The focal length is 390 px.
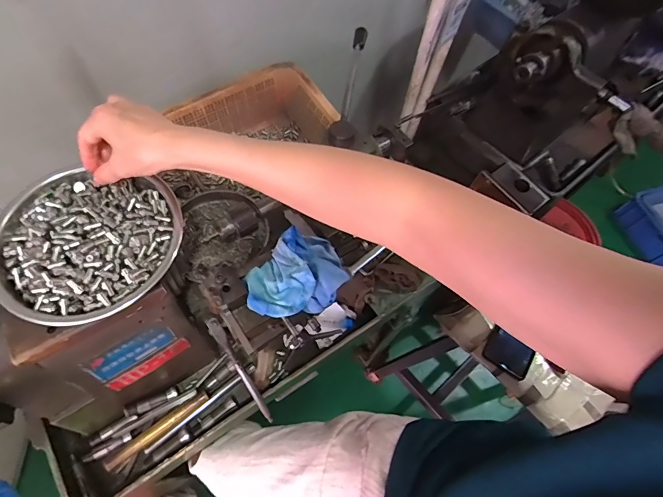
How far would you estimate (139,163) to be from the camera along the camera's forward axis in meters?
0.332

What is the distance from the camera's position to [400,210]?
0.301m

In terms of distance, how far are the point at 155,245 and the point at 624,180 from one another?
1.934 meters

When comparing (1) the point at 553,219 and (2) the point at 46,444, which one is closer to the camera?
(2) the point at 46,444

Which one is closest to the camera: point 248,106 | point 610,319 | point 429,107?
point 610,319

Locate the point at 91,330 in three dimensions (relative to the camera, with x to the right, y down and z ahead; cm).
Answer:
(-24.8, 8.5, 38.8)

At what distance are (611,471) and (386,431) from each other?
33.8 cm

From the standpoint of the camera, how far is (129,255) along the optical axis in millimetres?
355

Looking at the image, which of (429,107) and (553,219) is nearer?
(429,107)

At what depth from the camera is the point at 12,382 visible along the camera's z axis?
15.42 inches

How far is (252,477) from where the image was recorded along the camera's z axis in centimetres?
54.9

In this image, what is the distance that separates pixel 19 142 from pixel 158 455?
22.60 inches

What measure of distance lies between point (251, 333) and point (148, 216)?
0.645 feet

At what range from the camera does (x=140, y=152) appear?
12.84 inches

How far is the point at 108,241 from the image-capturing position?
0.347 metres

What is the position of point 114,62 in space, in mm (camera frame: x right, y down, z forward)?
(-384, -327, 664)

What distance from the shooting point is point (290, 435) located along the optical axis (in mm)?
569

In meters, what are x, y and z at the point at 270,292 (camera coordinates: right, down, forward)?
(-0.074, 0.052, 0.464)

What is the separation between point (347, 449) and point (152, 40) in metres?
0.734

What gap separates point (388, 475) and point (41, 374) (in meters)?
0.419

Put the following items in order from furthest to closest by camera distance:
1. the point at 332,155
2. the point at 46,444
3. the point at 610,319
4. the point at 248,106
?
the point at 248,106
the point at 46,444
the point at 332,155
the point at 610,319

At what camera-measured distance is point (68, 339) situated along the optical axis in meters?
0.374
